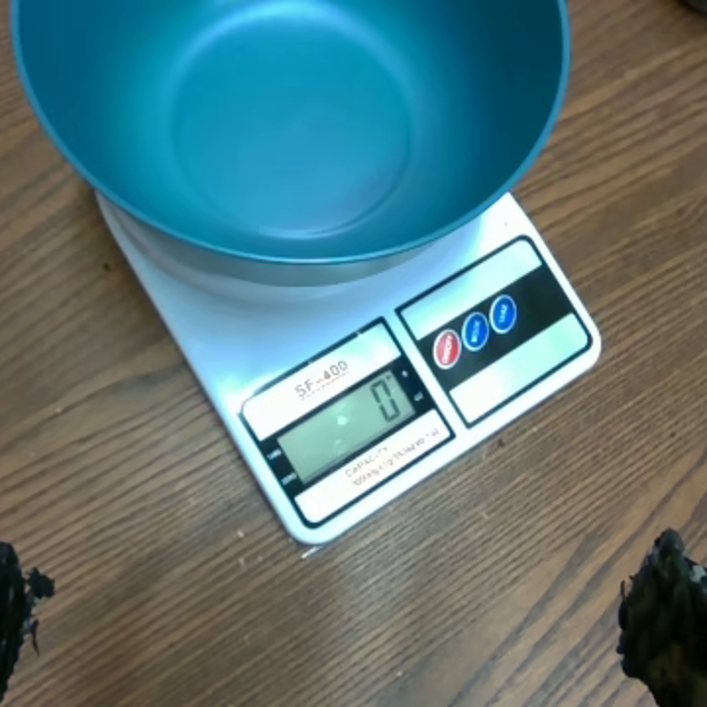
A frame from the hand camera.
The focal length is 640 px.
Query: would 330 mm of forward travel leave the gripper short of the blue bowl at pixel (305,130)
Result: no
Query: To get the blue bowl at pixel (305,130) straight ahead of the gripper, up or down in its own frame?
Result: For pointing at the blue bowl at pixel (305,130), the required vertical shift in the gripper's own frame is up.
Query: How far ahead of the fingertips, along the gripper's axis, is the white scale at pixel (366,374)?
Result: That'd be 149 mm.
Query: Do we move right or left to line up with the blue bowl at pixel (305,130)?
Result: Going by the photo, left.
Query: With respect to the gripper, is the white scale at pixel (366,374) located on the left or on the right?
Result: Easy: right.
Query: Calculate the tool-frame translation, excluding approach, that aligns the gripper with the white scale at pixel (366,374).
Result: Shift 10 mm to the right and 43 mm down.
